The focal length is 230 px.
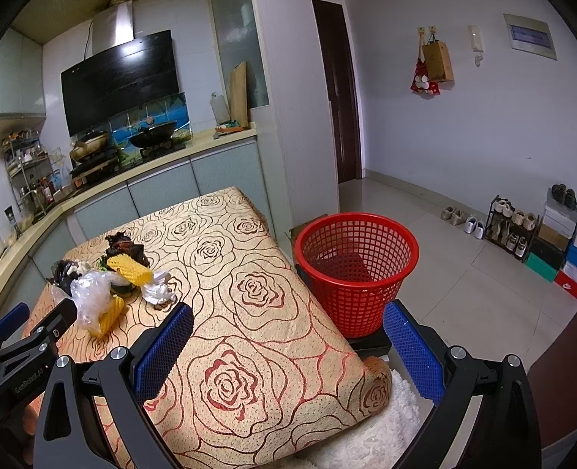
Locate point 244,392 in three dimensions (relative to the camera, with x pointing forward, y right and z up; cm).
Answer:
(18.4, -4.2, -15.2)

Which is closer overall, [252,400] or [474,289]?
[252,400]

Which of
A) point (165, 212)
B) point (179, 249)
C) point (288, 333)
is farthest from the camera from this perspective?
point (165, 212)

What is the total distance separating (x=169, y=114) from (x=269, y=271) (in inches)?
63.56

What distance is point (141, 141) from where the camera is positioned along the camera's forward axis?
1080mm

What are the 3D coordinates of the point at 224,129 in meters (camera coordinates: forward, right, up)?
(1.202, -0.362, 0.596)

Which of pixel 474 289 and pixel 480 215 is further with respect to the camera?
pixel 480 215

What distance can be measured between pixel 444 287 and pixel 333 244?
3.204 feet

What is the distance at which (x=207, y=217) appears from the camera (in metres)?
0.539

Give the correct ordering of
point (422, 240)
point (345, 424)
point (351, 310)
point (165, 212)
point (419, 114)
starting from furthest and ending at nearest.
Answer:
point (419, 114) → point (422, 240) → point (165, 212) → point (351, 310) → point (345, 424)

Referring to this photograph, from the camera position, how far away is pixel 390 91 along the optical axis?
5.697 ft

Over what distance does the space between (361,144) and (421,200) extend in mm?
931

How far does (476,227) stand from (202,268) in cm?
179.9

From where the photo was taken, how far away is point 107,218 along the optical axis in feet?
3.203

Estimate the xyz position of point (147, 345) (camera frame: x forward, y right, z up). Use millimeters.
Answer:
(69, -53, -41)

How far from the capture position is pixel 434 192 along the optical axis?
5.899 ft

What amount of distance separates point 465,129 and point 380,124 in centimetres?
93.5

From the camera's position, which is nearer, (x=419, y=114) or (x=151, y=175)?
(x=151, y=175)

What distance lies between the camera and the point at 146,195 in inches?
41.55

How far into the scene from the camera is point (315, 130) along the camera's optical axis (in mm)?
1083

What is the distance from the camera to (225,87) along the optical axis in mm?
1461

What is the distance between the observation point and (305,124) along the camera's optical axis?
1048mm

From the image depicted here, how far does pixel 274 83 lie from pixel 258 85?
5.66 inches
